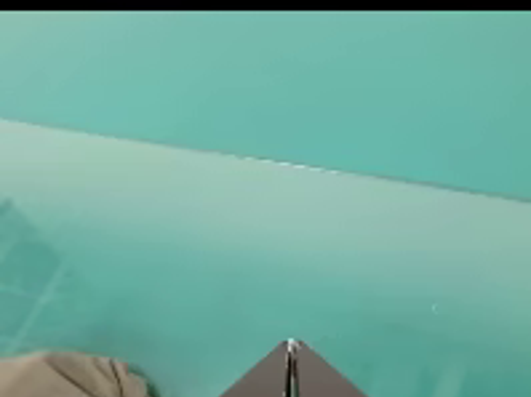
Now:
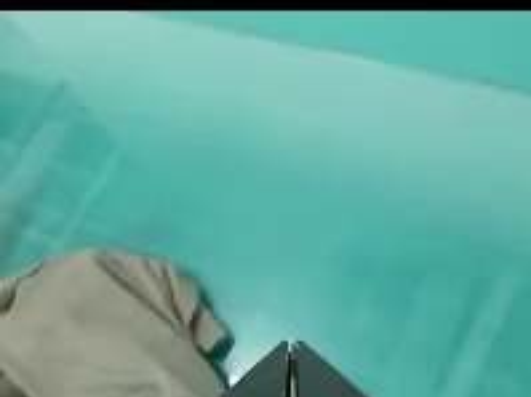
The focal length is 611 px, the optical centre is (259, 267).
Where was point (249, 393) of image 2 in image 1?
on the gripper
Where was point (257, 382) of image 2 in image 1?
on the gripper
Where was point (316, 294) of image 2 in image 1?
hidden
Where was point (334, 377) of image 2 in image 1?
on the gripper
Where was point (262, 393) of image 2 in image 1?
on the gripper
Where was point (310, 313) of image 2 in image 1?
out of view
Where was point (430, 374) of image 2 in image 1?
out of view
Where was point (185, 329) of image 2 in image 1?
out of view
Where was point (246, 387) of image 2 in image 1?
on the gripper
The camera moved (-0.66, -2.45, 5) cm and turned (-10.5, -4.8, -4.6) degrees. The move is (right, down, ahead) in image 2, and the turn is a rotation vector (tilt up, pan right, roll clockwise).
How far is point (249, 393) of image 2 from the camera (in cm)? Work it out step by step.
Same point in image 1: it moves with the camera, so can't triangulate
Depth ~ 13.1 cm
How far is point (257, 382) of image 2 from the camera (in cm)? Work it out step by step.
Same point in image 1: it moves with the camera, so can't triangulate
Depth ~ 13.6 cm
